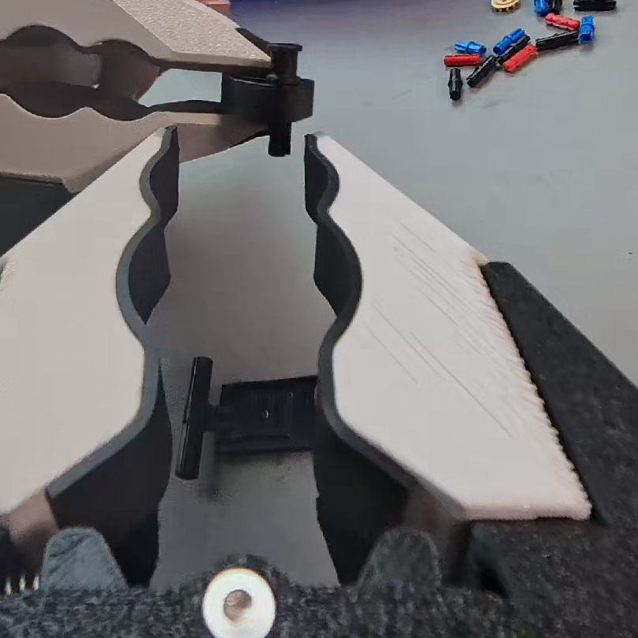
**How far back from the lens is the surface at x=187, y=66?
(A) 86 millimetres (B) 139 millimetres**
B

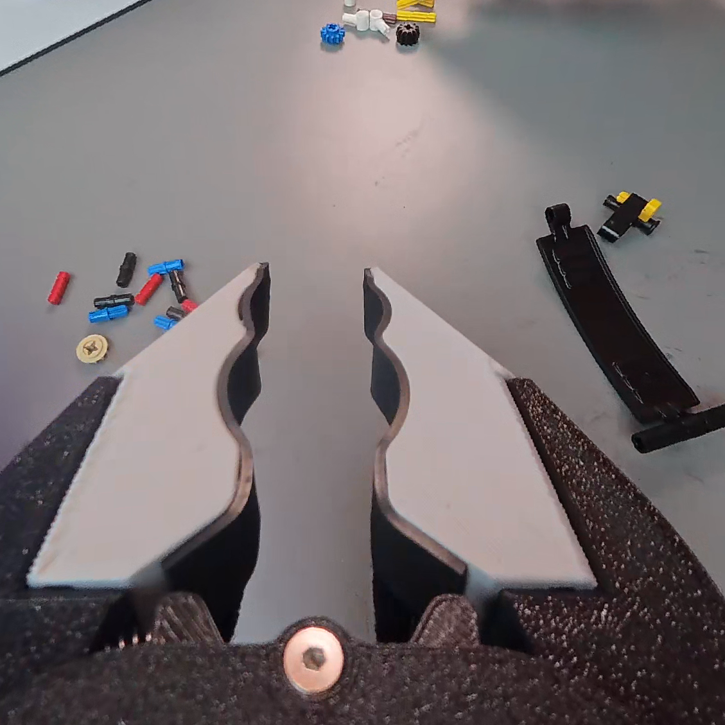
**How far back from the lens is the surface at x=314, y=299?
(A) 446 millimetres (B) 220 millimetres**
B

